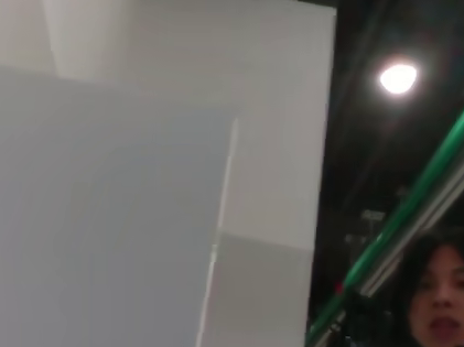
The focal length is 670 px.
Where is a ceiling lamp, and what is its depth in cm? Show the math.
Location: (398, 78)
Opposite edges: (398, 63), (398, 94)
Size in pixels = 94 - 63 = 31 px
Physical size ≈ 18.3 cm
Depth = focal length · physical size / size in pixels = 670 · 18.3 / 31 = 395.5 cm
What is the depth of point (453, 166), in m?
3.69
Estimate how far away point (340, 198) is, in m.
5.37
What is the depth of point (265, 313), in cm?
201.6
